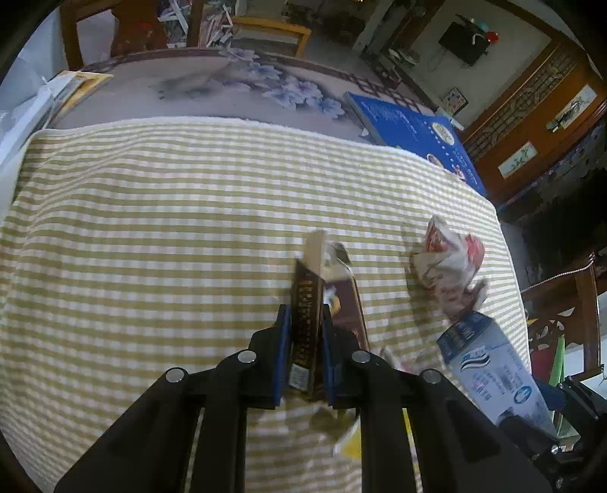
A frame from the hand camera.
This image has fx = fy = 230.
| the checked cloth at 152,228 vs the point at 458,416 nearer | the point at 458,416 |
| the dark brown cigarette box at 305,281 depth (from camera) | 11.6 centimetres |
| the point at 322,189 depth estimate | 18.4 centimetres |
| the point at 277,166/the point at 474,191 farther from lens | the point at 474,191 |
